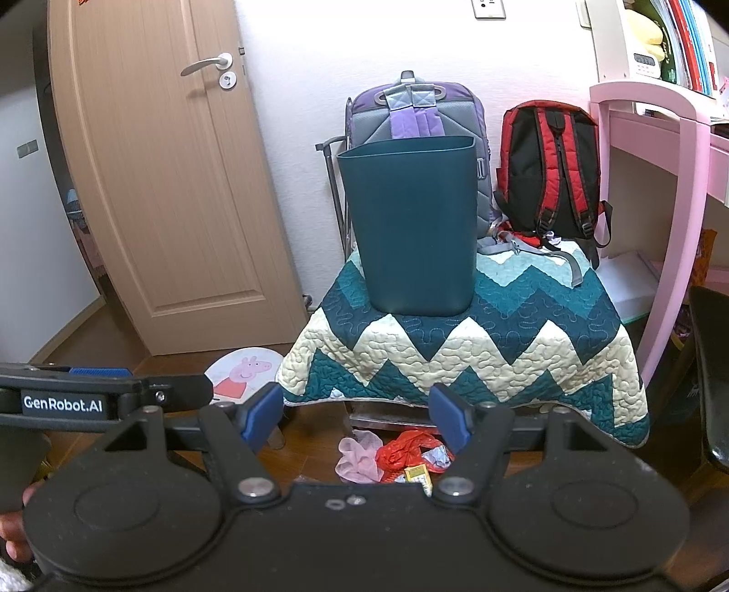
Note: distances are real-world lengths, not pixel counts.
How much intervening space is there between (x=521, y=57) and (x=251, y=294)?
3.646 feet

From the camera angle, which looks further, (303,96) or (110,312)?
(110,312)

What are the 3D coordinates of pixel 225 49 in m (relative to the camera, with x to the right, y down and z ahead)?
(-0.375, -0.723, 0.676)

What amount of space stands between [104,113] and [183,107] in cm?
33.6

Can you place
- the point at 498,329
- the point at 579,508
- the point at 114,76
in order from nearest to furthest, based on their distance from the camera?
the point at 579,508 → the point at 498,329 → the point at 114,76

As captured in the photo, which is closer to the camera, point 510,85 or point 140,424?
point 140,424

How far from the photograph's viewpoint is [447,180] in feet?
1.440

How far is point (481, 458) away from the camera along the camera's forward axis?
0.214 feet

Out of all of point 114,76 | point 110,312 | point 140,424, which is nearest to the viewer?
point 140,424

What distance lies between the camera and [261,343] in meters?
1.234

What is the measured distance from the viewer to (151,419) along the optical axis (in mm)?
74

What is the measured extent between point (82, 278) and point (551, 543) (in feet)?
8.764

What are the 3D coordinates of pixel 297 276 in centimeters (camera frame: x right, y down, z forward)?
(-21.2, -11.0, 111.6)

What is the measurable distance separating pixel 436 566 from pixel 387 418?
0.746 meters

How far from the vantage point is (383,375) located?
62.6cm

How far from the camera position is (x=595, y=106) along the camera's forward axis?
571mm

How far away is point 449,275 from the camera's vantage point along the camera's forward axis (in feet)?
1.739

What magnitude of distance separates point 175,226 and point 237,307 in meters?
0.361

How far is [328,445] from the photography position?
84.2 centimetres

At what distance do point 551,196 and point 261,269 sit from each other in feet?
2.877

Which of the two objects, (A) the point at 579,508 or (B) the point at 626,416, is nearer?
(A) the point at 579,508

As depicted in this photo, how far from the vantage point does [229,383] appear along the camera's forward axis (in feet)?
2.773

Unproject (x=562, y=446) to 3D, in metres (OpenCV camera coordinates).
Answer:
(0.047, 0.032, 0.064)
